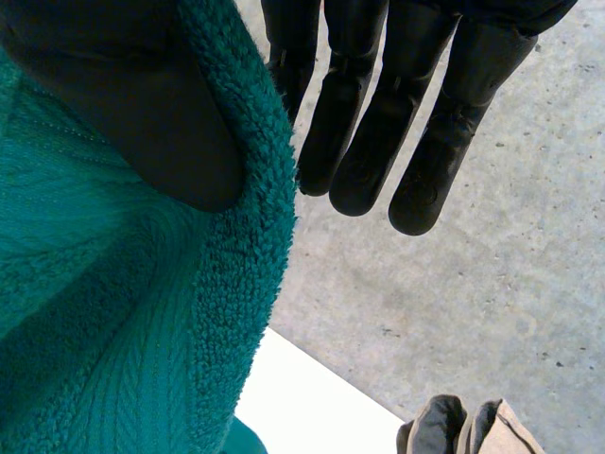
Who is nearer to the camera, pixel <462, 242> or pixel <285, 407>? Pixel <285, 407>
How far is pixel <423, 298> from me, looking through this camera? About 58.8 centimeters
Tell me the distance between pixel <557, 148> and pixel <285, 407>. About 53.0 centimeters
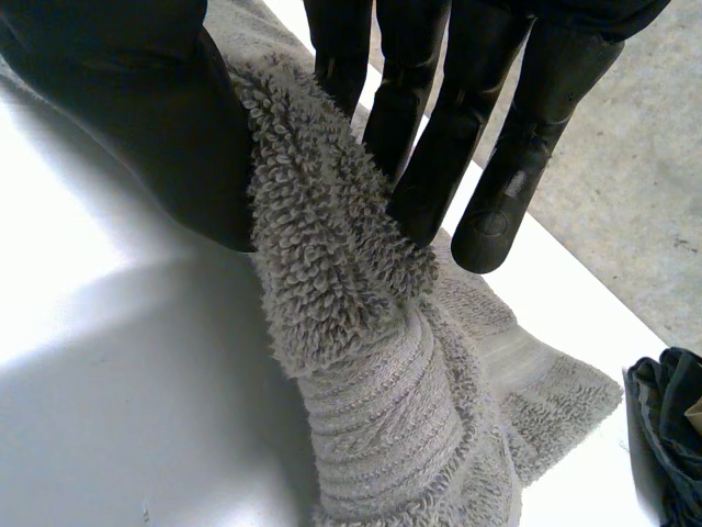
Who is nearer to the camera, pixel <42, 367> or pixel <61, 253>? Pixel <42, 367>
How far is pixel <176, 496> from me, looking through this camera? About 11.6 centimeters
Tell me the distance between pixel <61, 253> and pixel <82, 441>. About 6.6 centimeters
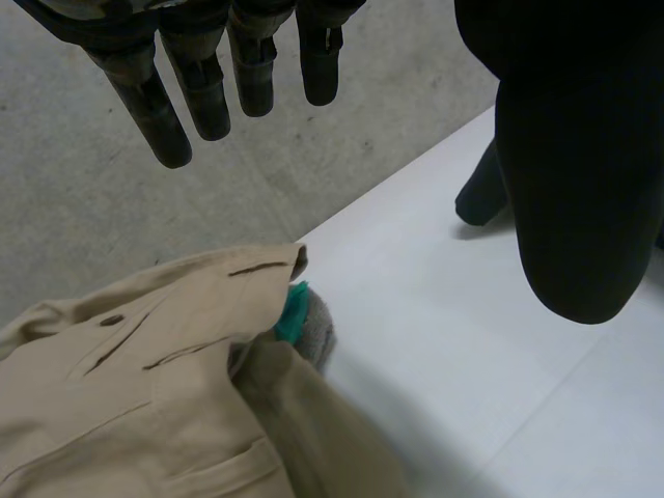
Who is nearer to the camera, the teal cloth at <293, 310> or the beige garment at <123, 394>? The beige garment
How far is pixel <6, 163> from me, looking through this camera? About 53.7 centimeters
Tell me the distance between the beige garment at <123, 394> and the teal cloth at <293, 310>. About 17.4 centimeters
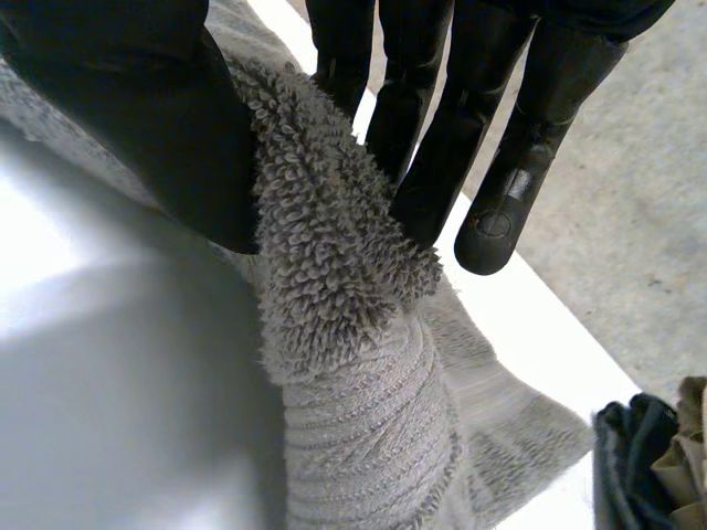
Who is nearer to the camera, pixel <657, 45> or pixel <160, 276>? Pixel <160, 276>
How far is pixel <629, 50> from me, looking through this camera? About 53.7 centimeters
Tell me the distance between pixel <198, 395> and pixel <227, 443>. About 1.8 centimeters
